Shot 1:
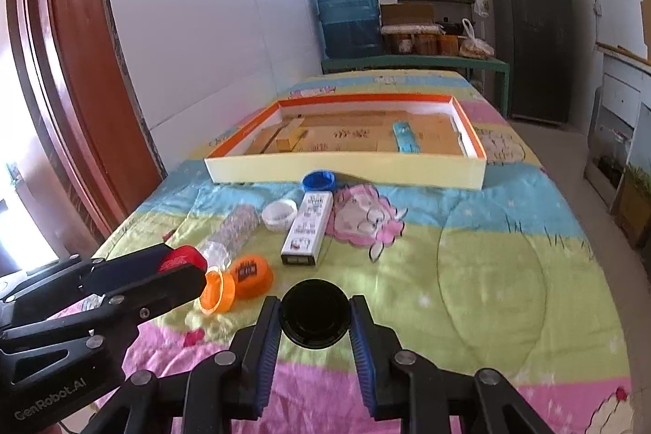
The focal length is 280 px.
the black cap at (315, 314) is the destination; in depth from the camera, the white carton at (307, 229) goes closer
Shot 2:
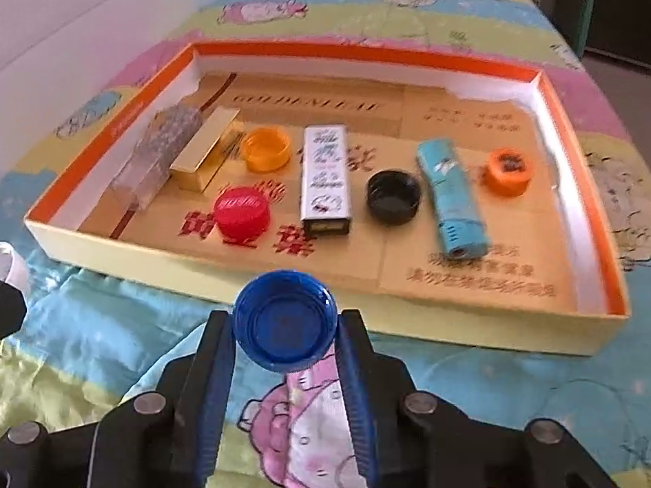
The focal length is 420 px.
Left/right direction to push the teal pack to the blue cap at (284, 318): left.
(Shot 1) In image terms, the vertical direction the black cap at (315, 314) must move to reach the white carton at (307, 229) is up.
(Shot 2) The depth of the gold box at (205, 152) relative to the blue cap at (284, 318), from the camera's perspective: farther.
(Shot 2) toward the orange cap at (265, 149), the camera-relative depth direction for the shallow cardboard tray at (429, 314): farther
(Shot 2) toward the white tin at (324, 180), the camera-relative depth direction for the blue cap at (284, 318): farther
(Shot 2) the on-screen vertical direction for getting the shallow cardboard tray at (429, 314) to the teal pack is up
